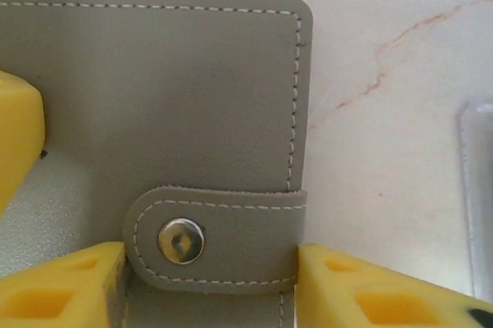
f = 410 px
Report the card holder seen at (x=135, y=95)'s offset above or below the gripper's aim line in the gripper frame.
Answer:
up by 3.7 cm
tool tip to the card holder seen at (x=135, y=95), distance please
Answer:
4.2 cm
